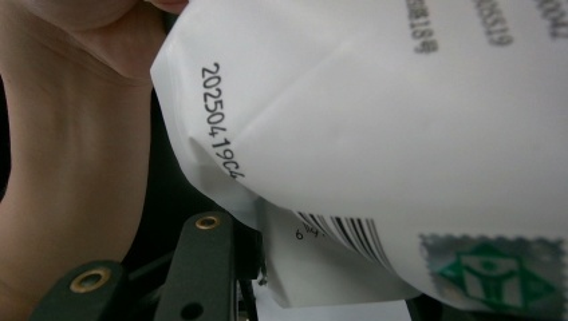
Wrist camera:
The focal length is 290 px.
[request] Estimate how far the surface at x=460, y=58 lies from the surface at x=362, y=88 in the physical scene.
[reply] The distance is about 0.016 m.
[request] I'd like the distance from the camera to the surface at x=399, y=23.
[reply] Somewhere near 0.051 m.
[request] What's the camera depth reading for the surface at x=448, y=56?
[reply] 0.047 m from the camera.
[request] Along the viewing direction, how far away is the surface at x=257, y=23?
[reply] The surface at x=257, y=23 sits about 0.062 m away.
